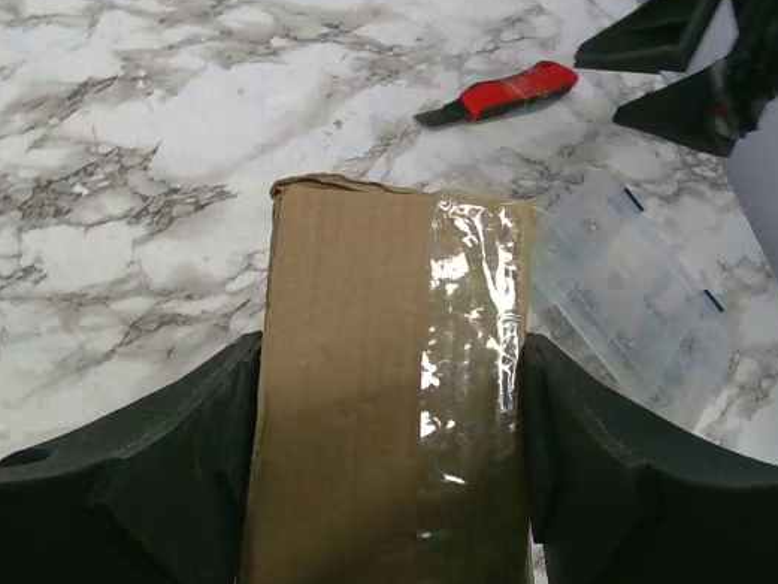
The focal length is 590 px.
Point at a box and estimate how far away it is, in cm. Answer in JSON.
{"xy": [389, 505], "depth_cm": 12.1}
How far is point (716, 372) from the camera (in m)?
0.497
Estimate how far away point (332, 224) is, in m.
0.135
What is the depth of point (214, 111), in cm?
40.8
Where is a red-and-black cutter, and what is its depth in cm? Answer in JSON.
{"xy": [547, 82], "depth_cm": 54.9}
